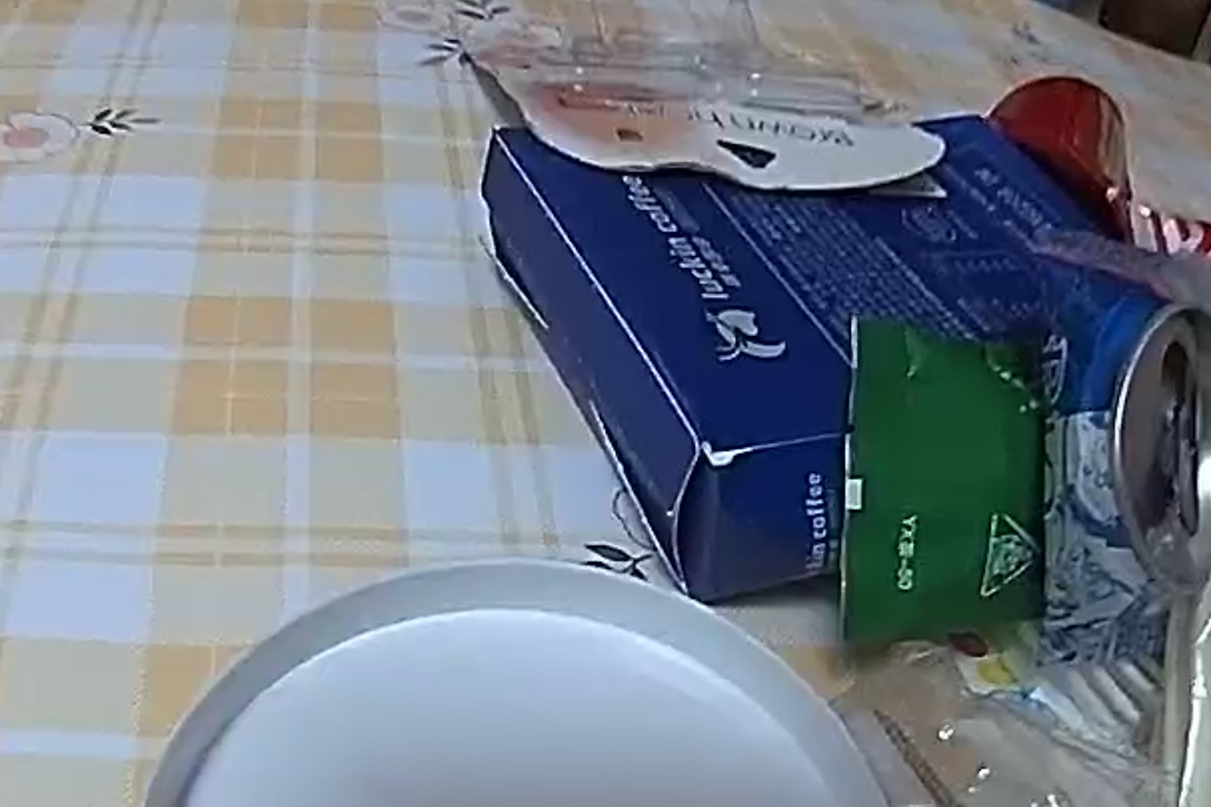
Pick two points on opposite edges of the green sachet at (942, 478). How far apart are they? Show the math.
True span ≈ 5.3 cm
Edge pixels: (940, 641), (945, 336)
Span in pixels = √((945 − 940)² + (641 − 336)²) = 305 px
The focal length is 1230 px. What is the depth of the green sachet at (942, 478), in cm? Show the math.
Distance = focal length × true span ÷ span in pixels = 1230 × 5.3 ÷ 305 = 21.4 cm
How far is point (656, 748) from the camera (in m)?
0.115
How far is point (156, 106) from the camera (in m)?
0.347
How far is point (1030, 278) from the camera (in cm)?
27.4
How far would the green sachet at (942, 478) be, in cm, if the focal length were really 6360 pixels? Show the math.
Distance = focal length × true span ÷ span in pixels = 6360 × 5.3 ÷ 305 = 110.5 cm
